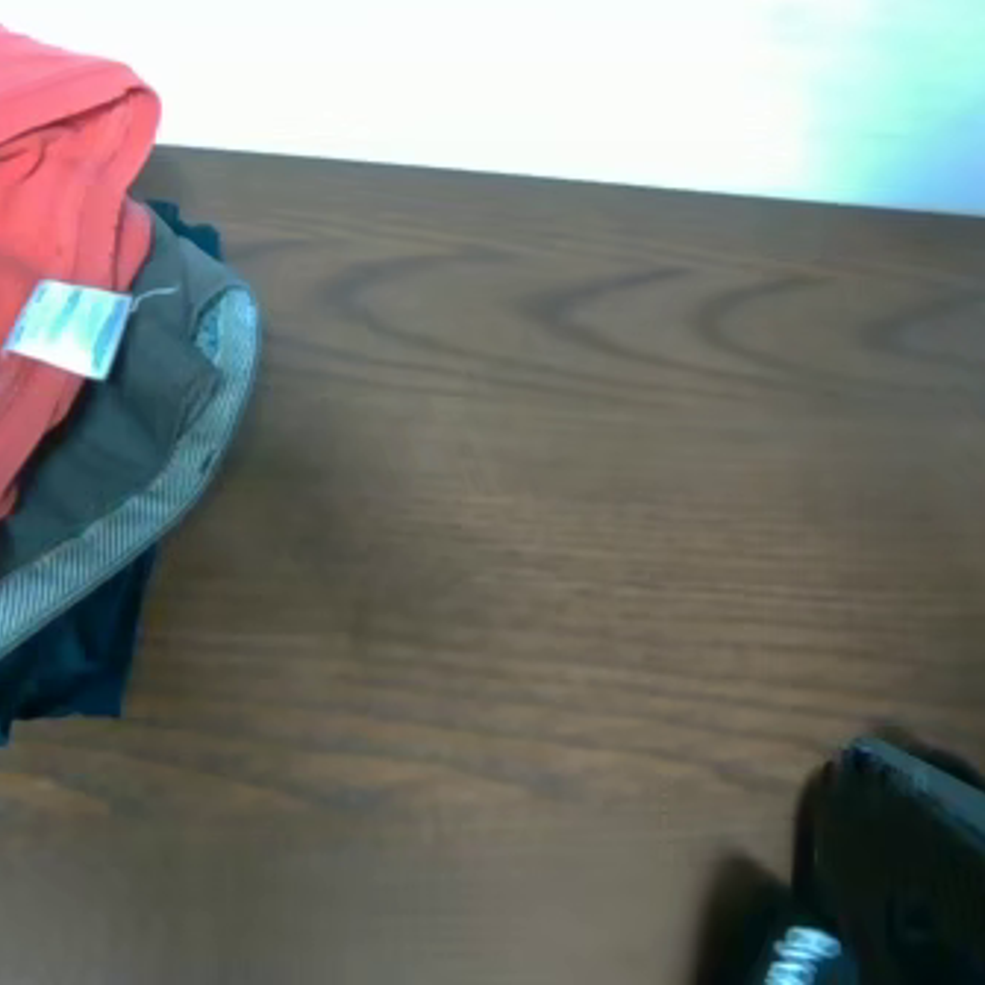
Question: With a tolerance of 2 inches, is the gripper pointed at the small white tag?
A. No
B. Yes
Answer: A. No

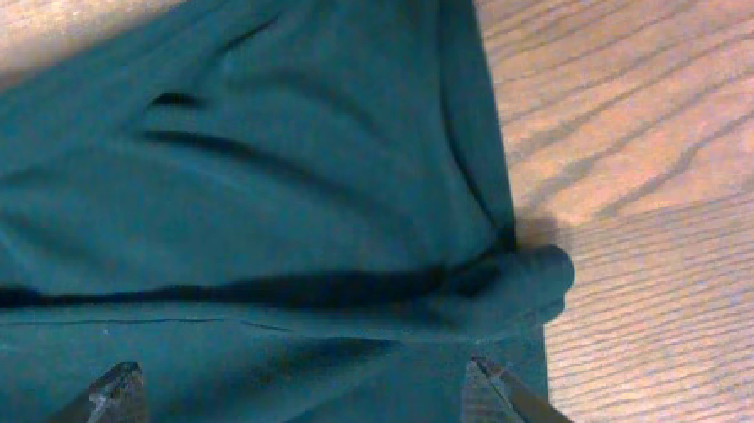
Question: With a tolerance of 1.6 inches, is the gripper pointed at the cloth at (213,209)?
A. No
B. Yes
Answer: A. No

